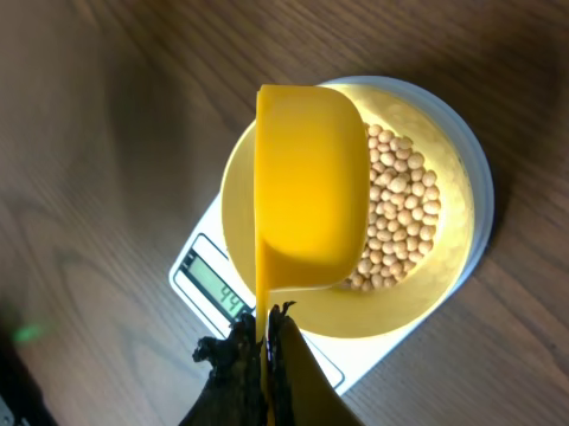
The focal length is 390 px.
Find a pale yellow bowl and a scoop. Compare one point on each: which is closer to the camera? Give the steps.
Pale yellow bowl: at (336, 312), depth ≈ 19.7 cm
Scoop: at (309, 152), depth ≈ 9.9 cm
Comparison: 9.9 < 19.7
Answer: scoop
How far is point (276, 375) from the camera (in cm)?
6.9
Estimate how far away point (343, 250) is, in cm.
9.9
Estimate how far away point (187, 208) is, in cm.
31.5
